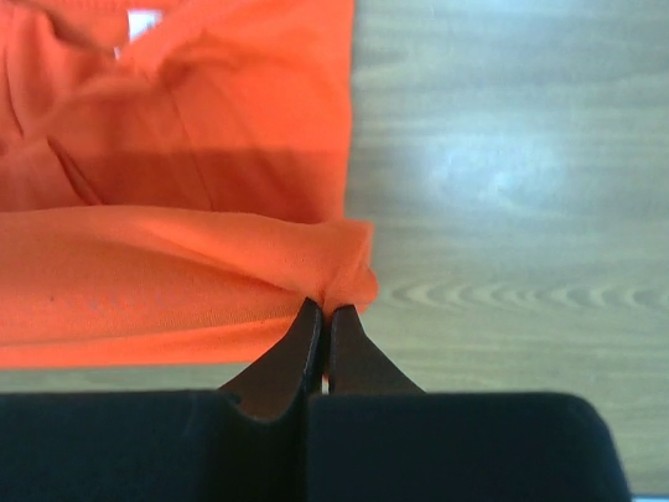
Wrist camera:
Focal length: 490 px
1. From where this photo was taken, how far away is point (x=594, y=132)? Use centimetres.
24.6 centimetres
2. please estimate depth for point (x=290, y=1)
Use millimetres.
212 millimetres
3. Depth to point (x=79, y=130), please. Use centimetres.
24.0 centimetres
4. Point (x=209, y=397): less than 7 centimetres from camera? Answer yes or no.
yes
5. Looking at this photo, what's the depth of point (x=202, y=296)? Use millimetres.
152 millimetres
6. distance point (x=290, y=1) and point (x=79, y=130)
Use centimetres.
12.1 centimetres
